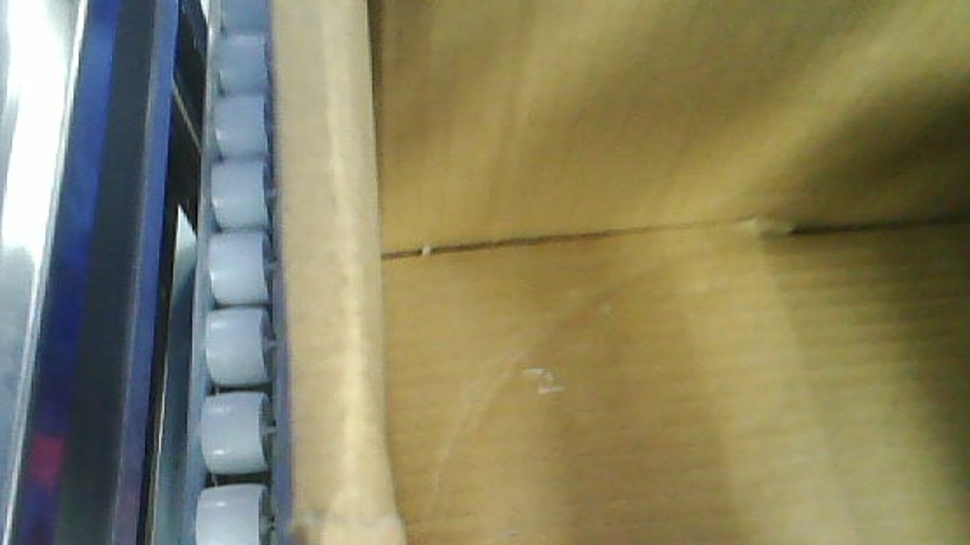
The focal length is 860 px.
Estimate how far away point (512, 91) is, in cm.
25.3
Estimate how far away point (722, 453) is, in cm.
29.6
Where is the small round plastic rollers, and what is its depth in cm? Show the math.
Position in the image: (233, 439)
Endpoints: (235, 392), (235, 474)
Size in the image = 474 − 392 = 82 px
True size ≈ 3.0 cm
Depth = focal length × true size ÷ size in the image = 860 × 3.0 ÷ 82 = 31.5 cm
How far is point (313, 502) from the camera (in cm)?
9.4
